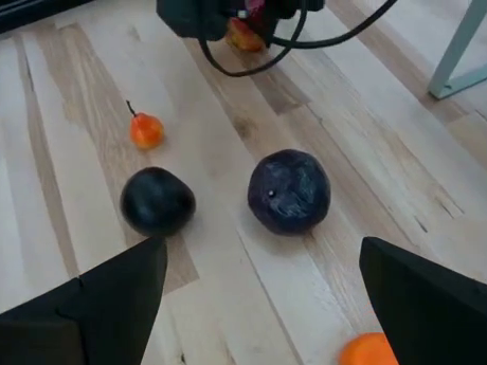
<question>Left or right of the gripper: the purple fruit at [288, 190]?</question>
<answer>right</answer>
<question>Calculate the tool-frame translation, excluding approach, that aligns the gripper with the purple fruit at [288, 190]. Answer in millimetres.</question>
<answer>28 millimetres to the right and 29 millimetres down</answer>
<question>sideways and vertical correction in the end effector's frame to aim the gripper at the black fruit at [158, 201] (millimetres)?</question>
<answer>66 millimetres to the left and 40 millimetres down</answer>
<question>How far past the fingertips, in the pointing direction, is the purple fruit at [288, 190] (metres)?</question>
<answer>0.133 metres</answer>
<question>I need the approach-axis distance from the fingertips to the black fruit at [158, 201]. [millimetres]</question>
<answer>140 millimetres</answer>
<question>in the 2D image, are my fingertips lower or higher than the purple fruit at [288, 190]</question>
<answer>lower</answer>
